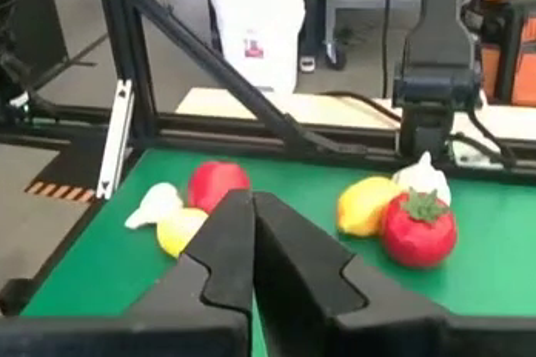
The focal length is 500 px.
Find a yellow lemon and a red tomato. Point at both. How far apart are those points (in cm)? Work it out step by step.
Yellow lemon: at (362, 202), depth ≈ 49.4 cm
Red tomato: at (416, 219), depth ≈ 45.2 cm
Difference across the image ≈ 3.7 cm
Depth difference = 49.4 − 45.2 = 4.2 cm
Total distance = √(difference across the image² + depth difference²) = √(3.7² + 4.2²) = 5.6 cm
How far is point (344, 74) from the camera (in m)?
2.72
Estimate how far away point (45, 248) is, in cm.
180.6
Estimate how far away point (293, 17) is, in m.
2.33
